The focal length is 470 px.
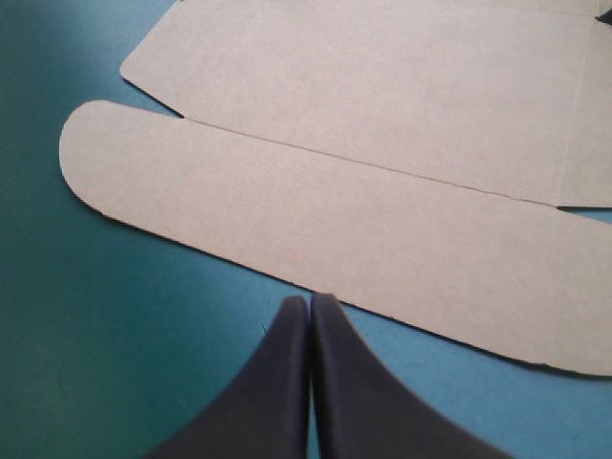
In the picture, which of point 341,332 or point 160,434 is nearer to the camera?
point 341,332

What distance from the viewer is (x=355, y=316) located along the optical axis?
22.5cm

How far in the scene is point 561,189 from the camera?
0.818 feet

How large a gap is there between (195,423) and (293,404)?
0.047 feet

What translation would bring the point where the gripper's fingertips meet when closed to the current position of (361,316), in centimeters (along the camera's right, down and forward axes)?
(2.7, 2.1, 10.4)

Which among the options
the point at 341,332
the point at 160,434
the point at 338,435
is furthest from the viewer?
the point at 160,434

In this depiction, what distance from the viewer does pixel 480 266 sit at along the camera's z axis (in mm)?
230

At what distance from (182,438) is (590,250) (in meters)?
0.228

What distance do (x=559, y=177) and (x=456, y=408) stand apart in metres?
0.135

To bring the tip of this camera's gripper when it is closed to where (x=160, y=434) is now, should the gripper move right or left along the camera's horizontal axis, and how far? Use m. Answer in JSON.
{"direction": "left", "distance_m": 0.064}

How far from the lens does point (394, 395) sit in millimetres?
73

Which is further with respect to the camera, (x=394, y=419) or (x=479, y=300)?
(x=479, y=300)

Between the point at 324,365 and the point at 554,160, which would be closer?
the point at 324,365

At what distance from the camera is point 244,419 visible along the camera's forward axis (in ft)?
0.221

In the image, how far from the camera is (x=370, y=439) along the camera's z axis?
2.40 inches

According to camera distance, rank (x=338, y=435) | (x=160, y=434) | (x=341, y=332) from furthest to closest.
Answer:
(x=160, y=434) > (x=341, y=332) > (x=338, y=435)

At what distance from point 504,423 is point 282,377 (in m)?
0.156

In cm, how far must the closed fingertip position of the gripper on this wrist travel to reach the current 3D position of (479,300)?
13.0

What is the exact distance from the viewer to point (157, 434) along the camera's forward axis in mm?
210

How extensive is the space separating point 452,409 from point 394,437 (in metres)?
0.158

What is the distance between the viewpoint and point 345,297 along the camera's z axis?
0.228 meters

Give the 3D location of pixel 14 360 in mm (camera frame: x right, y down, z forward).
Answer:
(-141, 76, 234)

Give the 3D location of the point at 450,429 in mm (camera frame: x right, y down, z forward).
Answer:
(20, 30, 63)

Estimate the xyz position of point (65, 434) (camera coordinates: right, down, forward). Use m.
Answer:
(-0.105, 0.102, 0.213)

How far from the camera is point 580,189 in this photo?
0.815ft

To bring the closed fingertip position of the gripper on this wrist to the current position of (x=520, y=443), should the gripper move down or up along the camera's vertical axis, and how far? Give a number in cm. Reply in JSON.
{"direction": "down", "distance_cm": 6.3}
